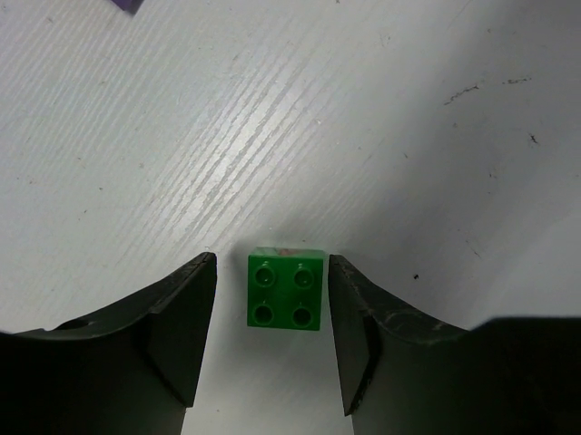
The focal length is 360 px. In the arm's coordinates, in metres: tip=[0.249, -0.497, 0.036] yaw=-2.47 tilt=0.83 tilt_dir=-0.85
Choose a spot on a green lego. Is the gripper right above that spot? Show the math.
Green lego: at (285, 276)
Where the gripper would land: (270, 261)
Gap right in the image ~ 0.006 m
Gap up in the image ~ -0.005 m
Image right, in the arm's axes = (cos(yaw), sin(yaw)) = (cos(-2.47), sin(-2.47)) = (-0.783, -0.622)
Image up, in the arm's axes = (-sin(yaw), cos(yaw)) = (0.622, -0.783)
Move = gap right * image right + gap up * image up = 0.006 * (-0.783, -0.622) + (-0.005) * (0.622, -0.783) = (-0.008, 0.000) m
Target = tip + move = (0.249, -0.497) + (-0.008, 0.000) = (0.241, -0.497) m
Length of the move = sqrt((-0.008)**2 + 0.000**2) = 0.008 m
Lined up (within 0.02 m)? 0.008 < 0.02, so yes
